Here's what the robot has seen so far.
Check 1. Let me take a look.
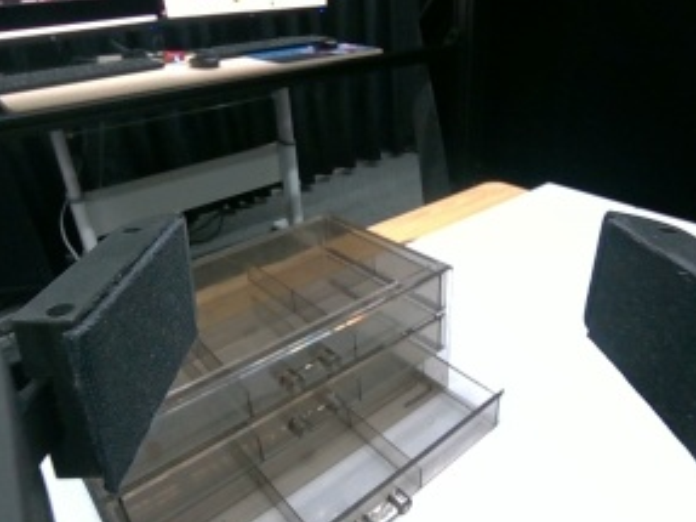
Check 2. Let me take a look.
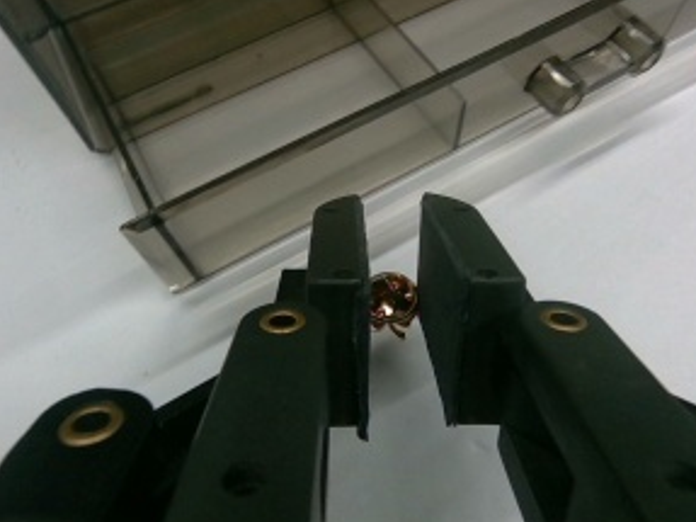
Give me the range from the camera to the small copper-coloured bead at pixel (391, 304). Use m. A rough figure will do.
0.1 m or so.
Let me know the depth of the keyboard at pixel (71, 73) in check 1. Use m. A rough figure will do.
Looks like 1.3 m.
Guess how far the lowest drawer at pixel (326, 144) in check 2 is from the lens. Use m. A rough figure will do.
It's roughly 0.1 m from the lens.
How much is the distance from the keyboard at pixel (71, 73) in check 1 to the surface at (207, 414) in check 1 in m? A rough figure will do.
Straight line: 1.4 m.
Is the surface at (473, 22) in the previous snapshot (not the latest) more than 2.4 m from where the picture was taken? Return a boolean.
False
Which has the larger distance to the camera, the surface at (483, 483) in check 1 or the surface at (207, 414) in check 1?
The surface at (483, 483) in check 1 lies farther out.
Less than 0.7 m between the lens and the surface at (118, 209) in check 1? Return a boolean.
False
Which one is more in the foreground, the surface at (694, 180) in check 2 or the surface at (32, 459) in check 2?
the surface at (32, 459) in check 2
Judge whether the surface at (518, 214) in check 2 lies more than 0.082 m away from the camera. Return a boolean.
True
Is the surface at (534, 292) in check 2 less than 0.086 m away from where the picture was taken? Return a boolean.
False
